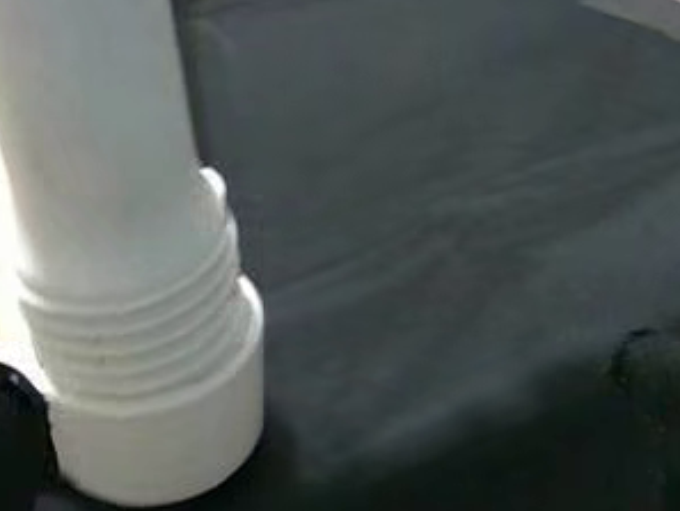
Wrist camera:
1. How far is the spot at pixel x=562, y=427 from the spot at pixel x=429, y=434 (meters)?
0.030
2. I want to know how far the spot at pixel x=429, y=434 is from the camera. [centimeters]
19.6
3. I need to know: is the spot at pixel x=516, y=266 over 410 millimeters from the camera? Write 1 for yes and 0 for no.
0
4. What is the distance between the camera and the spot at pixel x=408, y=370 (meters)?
0.211
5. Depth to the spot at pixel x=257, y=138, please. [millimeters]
292
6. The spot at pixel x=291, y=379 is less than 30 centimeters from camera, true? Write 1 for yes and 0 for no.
1
